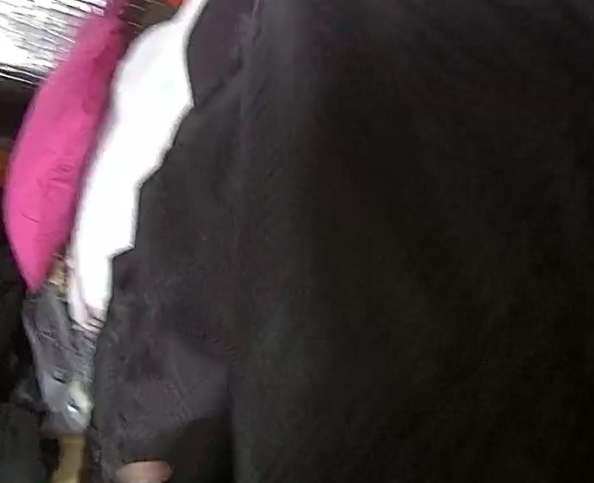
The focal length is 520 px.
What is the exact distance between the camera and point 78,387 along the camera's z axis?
80.9 centimetres

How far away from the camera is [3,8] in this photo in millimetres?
914

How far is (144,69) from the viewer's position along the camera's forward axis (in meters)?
0.666

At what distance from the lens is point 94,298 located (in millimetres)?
841

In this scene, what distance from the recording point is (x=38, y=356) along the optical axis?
2.708 feet

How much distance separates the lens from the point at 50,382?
2.623 feet

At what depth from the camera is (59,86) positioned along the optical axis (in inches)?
28.93

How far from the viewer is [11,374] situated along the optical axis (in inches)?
33.15
